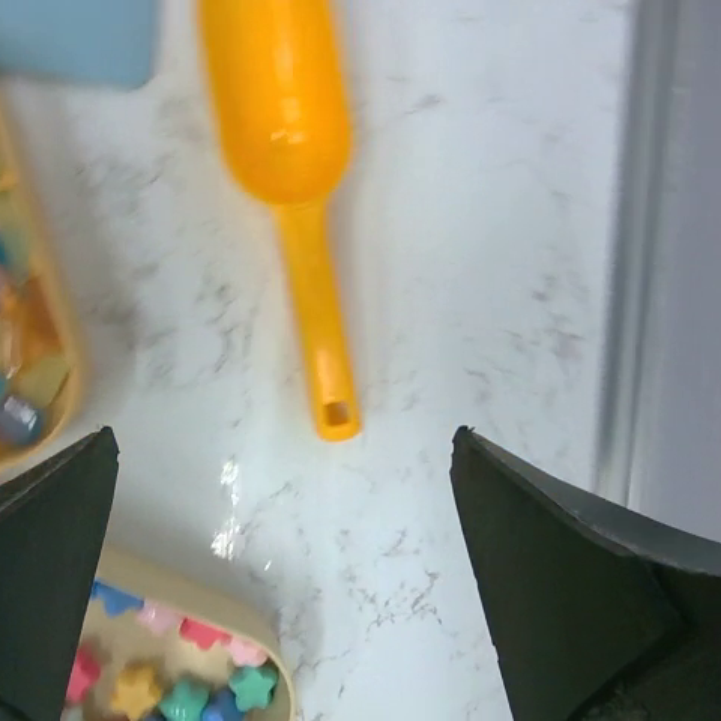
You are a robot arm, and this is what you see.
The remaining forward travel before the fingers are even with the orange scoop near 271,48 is 6.8 inches.
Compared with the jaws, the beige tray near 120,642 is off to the left.
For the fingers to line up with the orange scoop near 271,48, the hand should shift 0.2 inches left.
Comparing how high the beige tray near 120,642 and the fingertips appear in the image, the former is lower.
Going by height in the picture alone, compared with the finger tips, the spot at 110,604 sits lower.
